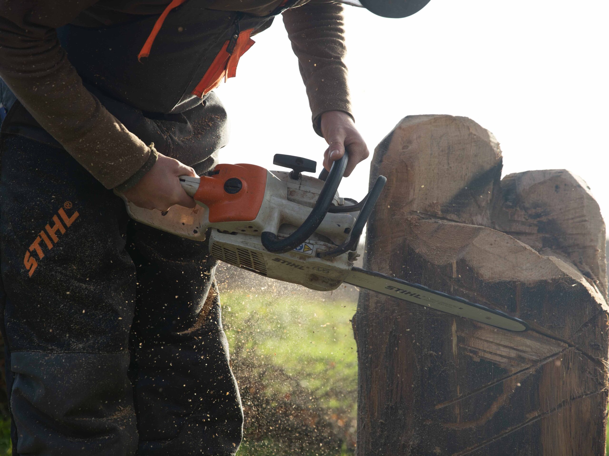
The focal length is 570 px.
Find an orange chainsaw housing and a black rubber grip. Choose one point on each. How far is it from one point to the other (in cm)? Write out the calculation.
Orange chainsaw housing: at (235, 201), depth ≈ 107.4 cm
Black rubber grip: at (313, 214), depth ≈ 104.6 cm
Offset in the image plane ≈ 14.9 cm
Depth offset = 107.4 - 104.6 = 2.8 cm
Total distance = √(offset in the image plane² + depth offset²) = √(14.9² + 2.8²) = 15.2 cm
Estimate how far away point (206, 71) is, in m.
1.12
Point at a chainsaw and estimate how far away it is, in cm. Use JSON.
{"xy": [294, 232], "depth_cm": 104.2}
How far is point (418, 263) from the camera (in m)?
1.40
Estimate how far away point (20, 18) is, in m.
0.85
